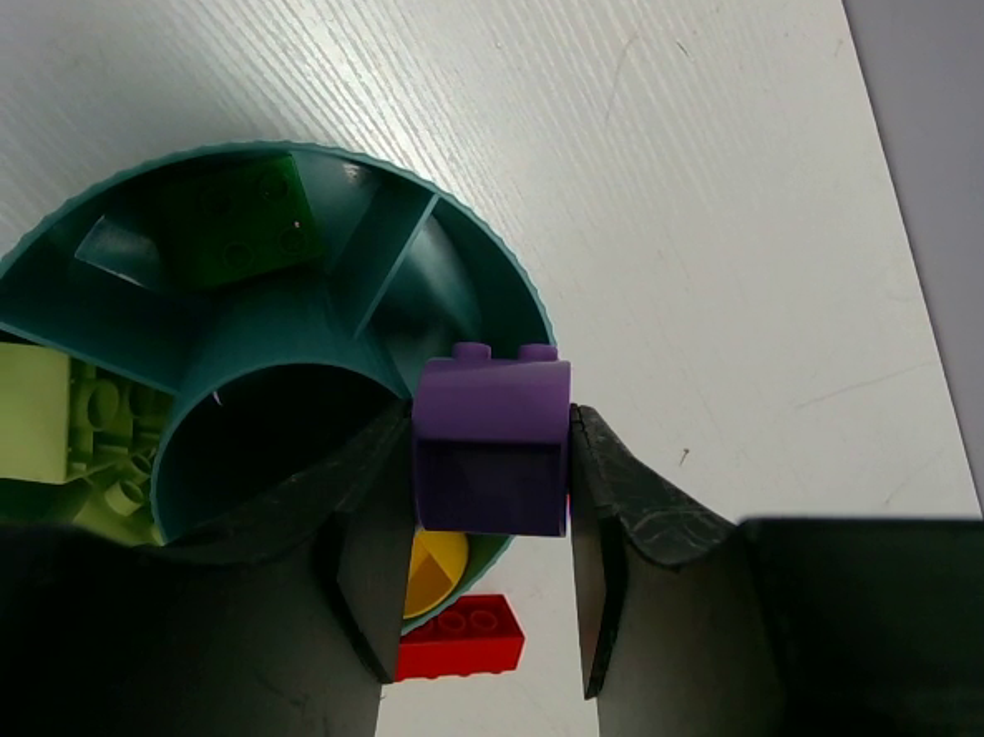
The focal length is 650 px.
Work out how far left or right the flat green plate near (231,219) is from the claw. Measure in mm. Left 79 mm
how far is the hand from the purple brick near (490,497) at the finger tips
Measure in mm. 19 mm
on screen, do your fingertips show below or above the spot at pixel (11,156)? Below
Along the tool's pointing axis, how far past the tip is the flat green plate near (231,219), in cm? 6.5 cm
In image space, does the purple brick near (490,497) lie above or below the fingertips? Below
